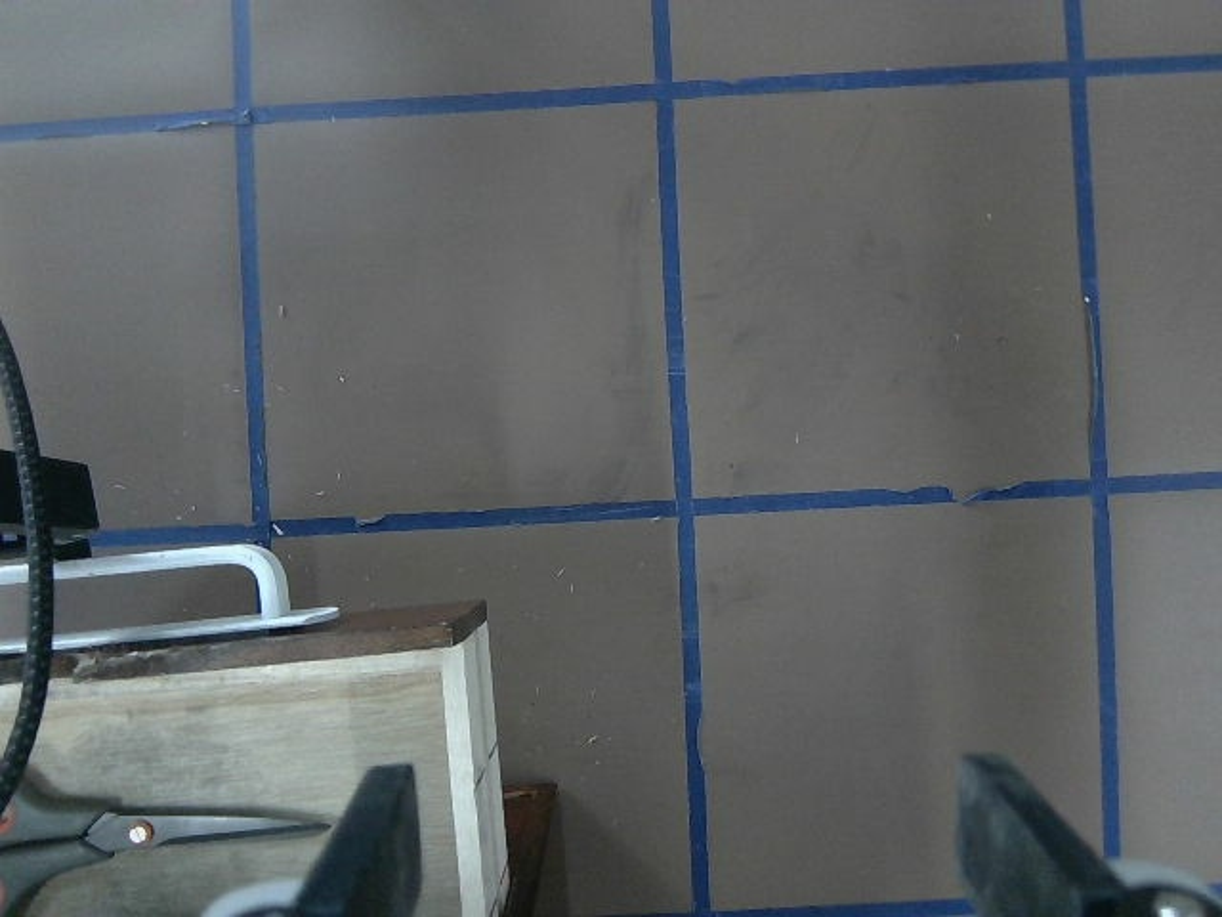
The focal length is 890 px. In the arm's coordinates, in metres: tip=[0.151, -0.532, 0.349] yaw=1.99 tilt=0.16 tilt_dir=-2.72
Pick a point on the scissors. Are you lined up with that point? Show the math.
Scissors: at (52, 835)
Spot straight below the gripper: (643, 594)
Error right in the image ≈ -0.246 m
Error up in the image ≈ -0.081 m
Image right, in the arm's axes = (cos(yaw), sin(yaw)) = (cos(1.99), sin(1.99)) = (-0.407, 0.913)
Image up, in the arm's axes = (-sin(yaw), cos(yaw)) = (-0.913, -0.407)
Move = error right × image right + error up × image up = -0.246 × (-0.407, 0.913) + (-0.081) × (-0.913, -0.407) = (0.174, -0.192) m
New position = tip + move = (0.151, -0.532) + (0.174, -0.192) = (0.325, -0.724) m
Length of the move = √(0.174² + (-0.192)²) = 0.259 m
Lined up (within 0.02 m)? 0.259 ≥ 0.02, so no
